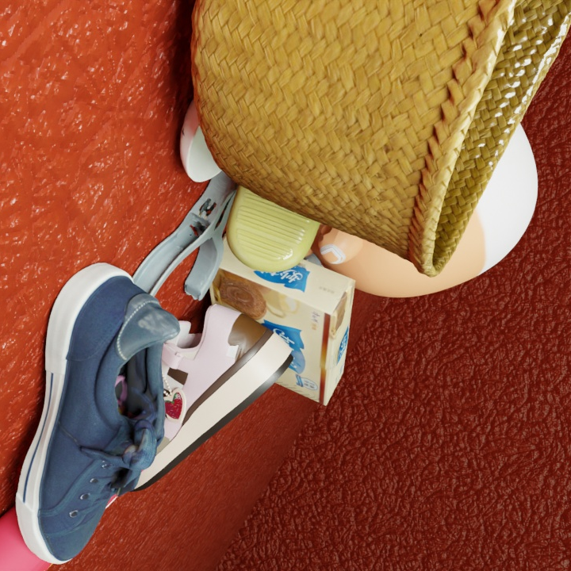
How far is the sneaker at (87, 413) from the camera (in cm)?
59.8
